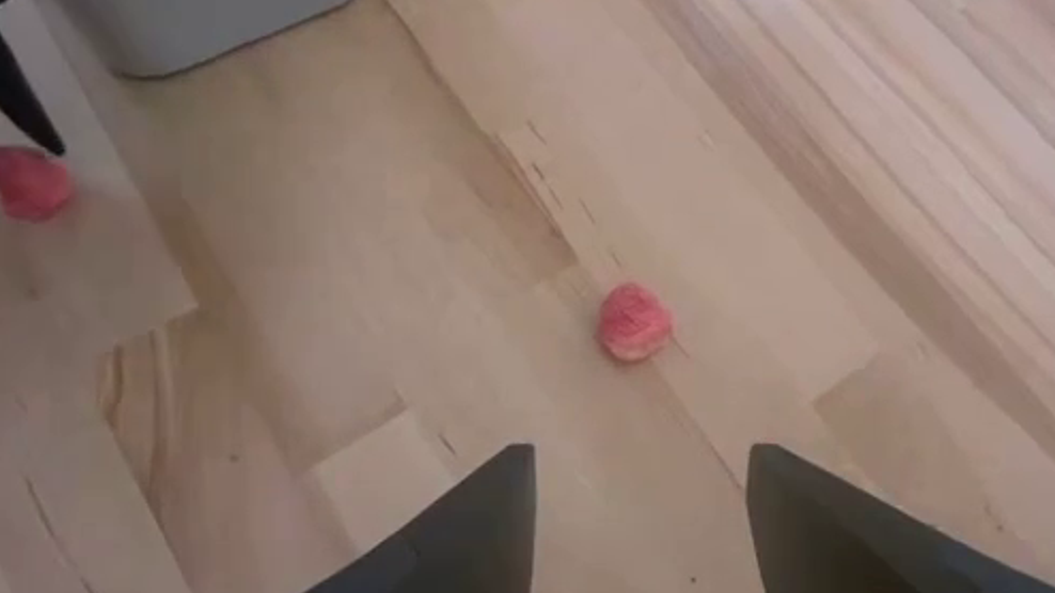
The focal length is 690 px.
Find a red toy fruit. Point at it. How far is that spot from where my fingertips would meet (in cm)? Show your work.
Where the fingertips would meet: pixel (654, 464), depth ~ 10.9 cm
Red toy fruit: pixel (637, 318), depth ~ 27.1 cm
Forward = object depth - fingertip depth = 27.1 - 10.9 = 16.2 cm
Right of the fingertips ~ 0.9 cm
Down from the fingertips ~ -2.9 cm
Straight-line distance = sqrt(forward**2 + right**2 + down**2) = sqrt(16.2**2 + 0.9**2 + (-2.9)**2) = 16.5 cm
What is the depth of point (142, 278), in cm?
26.9
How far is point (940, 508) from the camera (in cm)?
27.9
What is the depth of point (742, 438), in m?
0.278
